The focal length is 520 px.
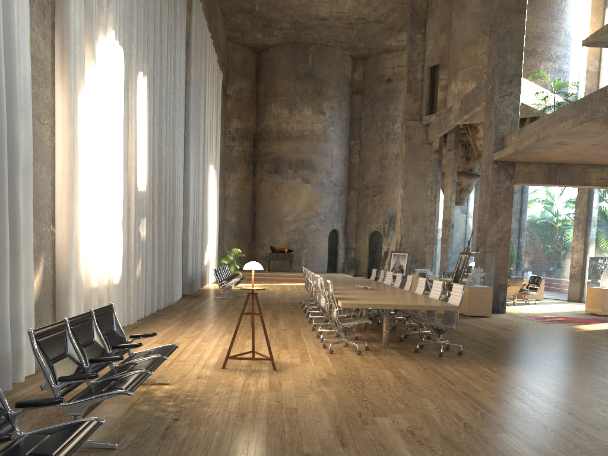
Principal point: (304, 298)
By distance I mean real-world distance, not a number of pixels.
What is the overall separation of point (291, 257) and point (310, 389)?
65.4 feet

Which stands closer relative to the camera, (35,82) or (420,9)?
(35,82)

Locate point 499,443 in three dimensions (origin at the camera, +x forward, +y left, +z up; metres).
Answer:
(4.03, -1.51, -1.12)

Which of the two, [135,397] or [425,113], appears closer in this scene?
[135,397]

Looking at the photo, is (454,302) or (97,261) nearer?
(97,261)

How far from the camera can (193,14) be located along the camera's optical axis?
14.4m

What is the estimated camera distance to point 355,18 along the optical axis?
2261 cm

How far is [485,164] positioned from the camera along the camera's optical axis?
44.3 ft

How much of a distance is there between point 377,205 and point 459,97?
10.3 m

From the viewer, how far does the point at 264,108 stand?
87.4 ft

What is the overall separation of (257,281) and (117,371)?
18.9 meters

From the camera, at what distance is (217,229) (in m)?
21.4

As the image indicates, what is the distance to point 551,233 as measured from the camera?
1415 inches

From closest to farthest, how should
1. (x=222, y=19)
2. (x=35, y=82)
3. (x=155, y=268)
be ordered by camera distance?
(x=35, y=82) → (x=155, y=268) → (x=222, y=19)

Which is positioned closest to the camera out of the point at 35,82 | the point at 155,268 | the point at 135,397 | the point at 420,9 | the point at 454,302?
the point at 135,397

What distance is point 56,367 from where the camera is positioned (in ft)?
12.3

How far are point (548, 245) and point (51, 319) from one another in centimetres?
3531

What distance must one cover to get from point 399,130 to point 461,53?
30.8 feet

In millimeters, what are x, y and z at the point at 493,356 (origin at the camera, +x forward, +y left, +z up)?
(7582, -2748, -843)

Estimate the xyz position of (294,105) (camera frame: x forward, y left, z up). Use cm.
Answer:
(2578, 48, 951)

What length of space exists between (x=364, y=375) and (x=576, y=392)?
2.30 m

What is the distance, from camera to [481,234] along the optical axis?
13.6 m

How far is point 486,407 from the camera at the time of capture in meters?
4.99
